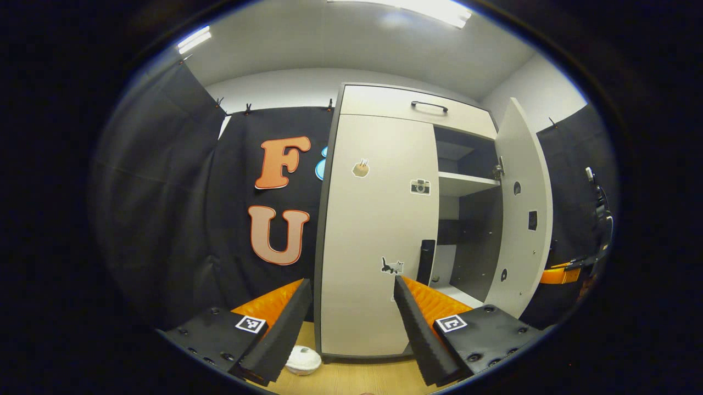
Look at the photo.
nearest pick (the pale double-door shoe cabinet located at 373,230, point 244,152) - the pale double-door shoe cabinet located at 373,230
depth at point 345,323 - 339 mm
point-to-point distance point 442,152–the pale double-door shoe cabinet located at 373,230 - 486 mm
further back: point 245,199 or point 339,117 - point 245,199
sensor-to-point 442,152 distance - 605 mm
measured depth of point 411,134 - 414 mm
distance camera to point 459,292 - 497 mm
